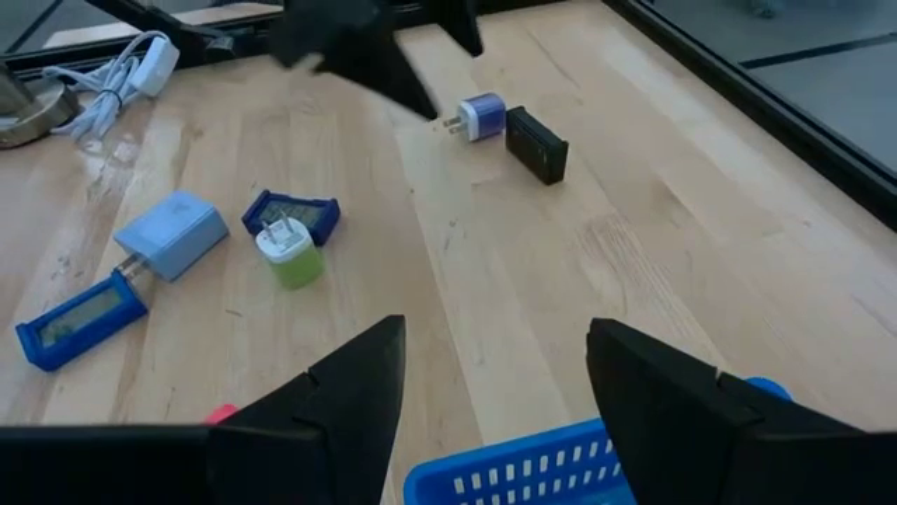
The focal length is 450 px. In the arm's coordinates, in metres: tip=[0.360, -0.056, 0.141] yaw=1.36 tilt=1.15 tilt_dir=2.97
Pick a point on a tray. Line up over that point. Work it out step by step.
Tray: pixel (519, 470)
Going straight down, the gripper lands at: (498, 461)
Gap right in the picture ≈ 0.008 m
Gap up in the picture ≈ 0.002 m
Picture right, in the arm's axes = (cos(yaw), sin(yaw)) = (cos(1.36), sin(1.36)) = (0.209, 0.978)
Picture up, in the arm's axes = (-sin(yaw), cos(yaw)) = (-0.978, 0.209)
Move = gap right × picture right + gap up × picture up = 0.008 × (0.209, 0.978) + 0.002 × (-0.978, 0.209) = (0.000, 0.008) m
Goal = tip + move = (0.360, -0.056) + (0.000, 0.008) = (0.360, -0.048) m
Length of the move = √(0.000² + 0.008²) = 0.008 m
Already lined up (within 0.02 m)? 0.008 < 0.02, so yes
